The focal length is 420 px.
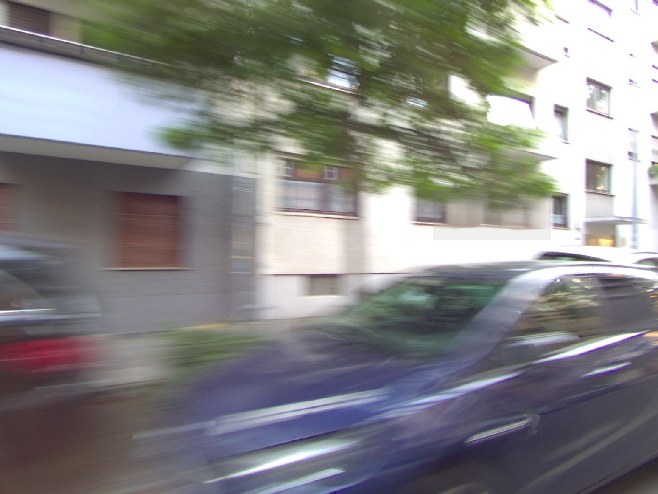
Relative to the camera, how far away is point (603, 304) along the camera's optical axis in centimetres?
291

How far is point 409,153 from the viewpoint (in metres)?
5.96

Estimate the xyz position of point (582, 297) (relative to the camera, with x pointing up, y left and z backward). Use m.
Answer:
(-0.31, -1.63, -2.75)

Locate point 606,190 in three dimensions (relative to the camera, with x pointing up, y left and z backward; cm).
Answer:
(203, -1034, -1600)

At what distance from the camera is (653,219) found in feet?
58.2

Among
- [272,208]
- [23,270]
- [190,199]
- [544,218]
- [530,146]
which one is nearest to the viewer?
[23,270]

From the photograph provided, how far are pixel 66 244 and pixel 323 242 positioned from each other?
4.84m

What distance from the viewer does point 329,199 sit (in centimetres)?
953

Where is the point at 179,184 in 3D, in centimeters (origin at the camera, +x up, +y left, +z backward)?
(108, 272, -751)

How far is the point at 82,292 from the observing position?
3176 mm

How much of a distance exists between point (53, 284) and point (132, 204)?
5.00 meters

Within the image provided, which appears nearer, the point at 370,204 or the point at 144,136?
the point at 144,136

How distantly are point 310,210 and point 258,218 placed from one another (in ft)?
4.48

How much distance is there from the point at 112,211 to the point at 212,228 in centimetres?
173

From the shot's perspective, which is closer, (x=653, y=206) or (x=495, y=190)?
(x=495, y=190)

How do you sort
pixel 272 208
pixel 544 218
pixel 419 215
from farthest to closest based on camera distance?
1. pixel 544 218
2. pixel 419 215
3. pixel 272 208

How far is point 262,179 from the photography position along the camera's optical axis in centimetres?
827

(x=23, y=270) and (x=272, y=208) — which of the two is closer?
(x=23, y=270)

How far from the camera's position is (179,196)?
24.9ft

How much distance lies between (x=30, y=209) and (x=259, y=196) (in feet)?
12.5

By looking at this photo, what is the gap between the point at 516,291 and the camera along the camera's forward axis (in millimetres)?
2487

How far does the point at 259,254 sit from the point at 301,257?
0.99 m

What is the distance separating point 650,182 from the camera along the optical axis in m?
17.4
